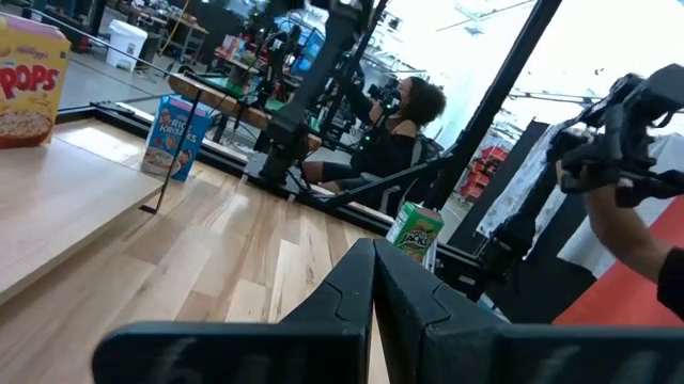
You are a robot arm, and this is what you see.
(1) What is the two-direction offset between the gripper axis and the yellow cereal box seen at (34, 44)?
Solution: 32.1 cm to the left, 8.0 cm up.
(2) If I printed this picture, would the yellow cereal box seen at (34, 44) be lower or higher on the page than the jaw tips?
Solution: Higher.
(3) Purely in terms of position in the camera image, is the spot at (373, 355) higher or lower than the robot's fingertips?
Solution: Lower.
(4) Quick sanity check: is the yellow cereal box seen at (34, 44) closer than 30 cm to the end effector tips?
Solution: No.
